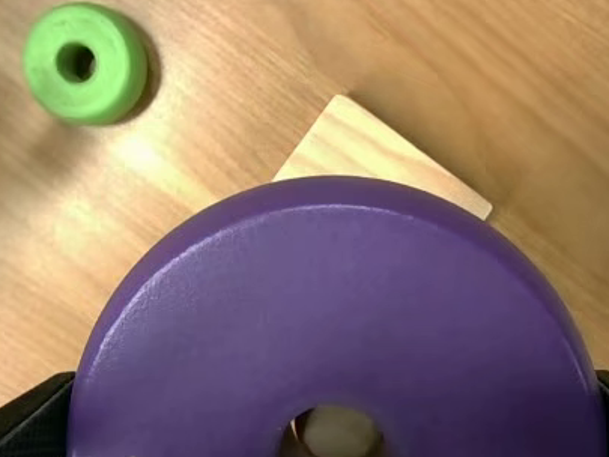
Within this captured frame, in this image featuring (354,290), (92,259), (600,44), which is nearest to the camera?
(354,290)

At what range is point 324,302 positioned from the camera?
0.246 feet

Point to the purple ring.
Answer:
[208,358]

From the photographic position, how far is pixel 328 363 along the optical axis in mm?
76

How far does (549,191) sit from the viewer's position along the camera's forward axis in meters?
0.265

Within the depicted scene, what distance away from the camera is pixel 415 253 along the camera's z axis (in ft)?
0.243

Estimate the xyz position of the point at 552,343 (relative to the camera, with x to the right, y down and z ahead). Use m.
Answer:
(0.032, 0.015, 0.075)

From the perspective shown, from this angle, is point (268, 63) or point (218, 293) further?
point (268, 63)

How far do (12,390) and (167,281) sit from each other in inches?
10.77

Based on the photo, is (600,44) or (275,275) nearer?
(275,275)

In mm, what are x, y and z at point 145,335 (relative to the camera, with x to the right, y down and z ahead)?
(-20, 14, 77)

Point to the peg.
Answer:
[343, 433]

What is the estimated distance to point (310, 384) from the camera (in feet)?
0.253

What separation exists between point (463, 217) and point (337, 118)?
0.176 m

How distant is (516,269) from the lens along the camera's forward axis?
7.5 cm

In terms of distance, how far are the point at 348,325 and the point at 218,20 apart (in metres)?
0.220

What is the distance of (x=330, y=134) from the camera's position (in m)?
0.249

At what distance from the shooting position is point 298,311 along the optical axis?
7.5 centimetres

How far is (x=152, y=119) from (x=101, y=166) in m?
0.034
